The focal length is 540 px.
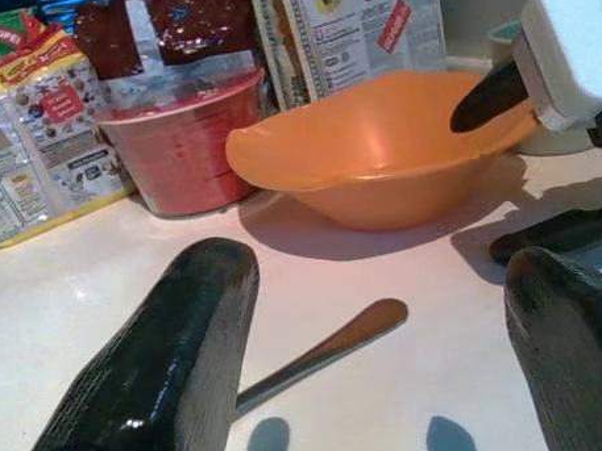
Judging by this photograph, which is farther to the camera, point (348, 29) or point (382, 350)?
point (348, 29)

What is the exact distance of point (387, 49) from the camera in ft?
1.441

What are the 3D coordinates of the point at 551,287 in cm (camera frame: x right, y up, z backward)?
(3.9, -1.0, -8.2)

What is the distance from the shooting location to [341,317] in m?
0.249

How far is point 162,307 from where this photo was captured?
7.5 cm

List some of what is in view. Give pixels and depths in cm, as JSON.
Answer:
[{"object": "spoon", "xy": [320, 354], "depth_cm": 22.7}]

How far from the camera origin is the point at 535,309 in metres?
0.088

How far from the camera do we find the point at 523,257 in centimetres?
9.7

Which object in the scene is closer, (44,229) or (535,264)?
(535,264)

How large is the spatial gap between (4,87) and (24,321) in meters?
0.193

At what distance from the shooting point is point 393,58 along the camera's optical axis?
44.4cm

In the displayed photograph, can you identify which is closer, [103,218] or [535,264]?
[535,264]

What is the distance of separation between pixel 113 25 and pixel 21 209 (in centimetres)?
16.5

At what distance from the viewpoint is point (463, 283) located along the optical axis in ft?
0.817

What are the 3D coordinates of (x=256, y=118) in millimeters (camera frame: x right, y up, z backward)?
(-32, 78, -394)

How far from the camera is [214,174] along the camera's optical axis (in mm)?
388

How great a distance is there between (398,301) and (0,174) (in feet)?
1.091

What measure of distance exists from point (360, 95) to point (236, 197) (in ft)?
0.393
